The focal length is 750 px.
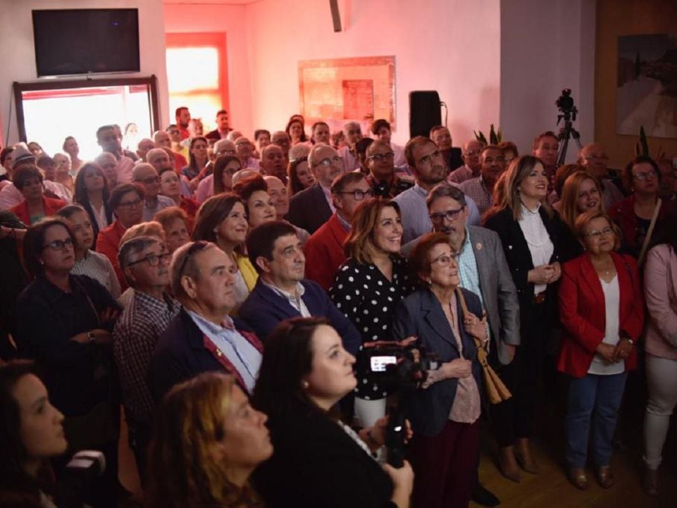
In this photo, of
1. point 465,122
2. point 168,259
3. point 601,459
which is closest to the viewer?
point 168,259

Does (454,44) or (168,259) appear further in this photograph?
(454,44)

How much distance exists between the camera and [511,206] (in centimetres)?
397

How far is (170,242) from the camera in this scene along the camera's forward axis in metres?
3.80

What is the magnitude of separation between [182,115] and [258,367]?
8.43 metres

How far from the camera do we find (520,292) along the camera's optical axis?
12.6 ft

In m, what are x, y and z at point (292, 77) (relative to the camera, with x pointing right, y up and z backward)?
(-0.74, 2.84, -12.07)

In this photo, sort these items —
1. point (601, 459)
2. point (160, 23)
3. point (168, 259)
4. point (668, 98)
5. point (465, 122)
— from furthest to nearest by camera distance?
point (160, 23)
point (465, 122)
point (668, 98)
point (601, 459)
point (168, 259)

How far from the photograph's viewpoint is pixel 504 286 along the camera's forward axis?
367cm

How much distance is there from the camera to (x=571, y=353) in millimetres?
3721

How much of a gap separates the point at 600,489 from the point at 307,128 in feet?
29.6

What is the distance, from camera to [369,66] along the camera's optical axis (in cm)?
1020

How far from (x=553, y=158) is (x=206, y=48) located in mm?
8448

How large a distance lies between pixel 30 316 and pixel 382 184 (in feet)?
9.34

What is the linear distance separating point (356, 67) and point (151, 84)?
284 cm

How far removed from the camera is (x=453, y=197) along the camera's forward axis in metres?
3.54

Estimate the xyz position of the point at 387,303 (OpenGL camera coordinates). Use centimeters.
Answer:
(22, -22, -332)

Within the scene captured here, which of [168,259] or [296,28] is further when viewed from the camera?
[296,28]

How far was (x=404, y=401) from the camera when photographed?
219cm

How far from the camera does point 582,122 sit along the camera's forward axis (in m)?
8.28

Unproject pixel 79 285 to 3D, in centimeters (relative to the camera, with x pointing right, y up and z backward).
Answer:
(-112, -13, -324)

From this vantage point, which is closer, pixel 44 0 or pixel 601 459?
pixel 601 459

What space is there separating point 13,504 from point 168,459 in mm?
348
